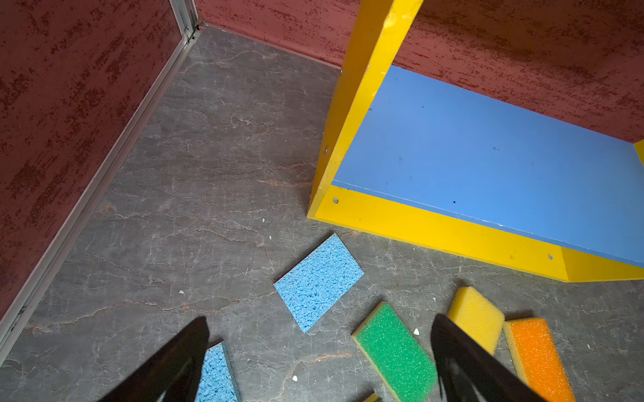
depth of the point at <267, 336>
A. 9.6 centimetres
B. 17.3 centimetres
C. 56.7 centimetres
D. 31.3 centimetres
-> D.
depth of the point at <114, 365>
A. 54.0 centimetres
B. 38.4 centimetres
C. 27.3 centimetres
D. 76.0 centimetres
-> C.
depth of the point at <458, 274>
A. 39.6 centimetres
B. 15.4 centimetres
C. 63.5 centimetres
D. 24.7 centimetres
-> A.
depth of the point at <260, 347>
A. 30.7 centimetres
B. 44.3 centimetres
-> A.
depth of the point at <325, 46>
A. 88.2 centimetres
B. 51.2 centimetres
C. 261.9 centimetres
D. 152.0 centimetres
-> B.
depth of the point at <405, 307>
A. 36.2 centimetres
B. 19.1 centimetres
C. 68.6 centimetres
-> A.
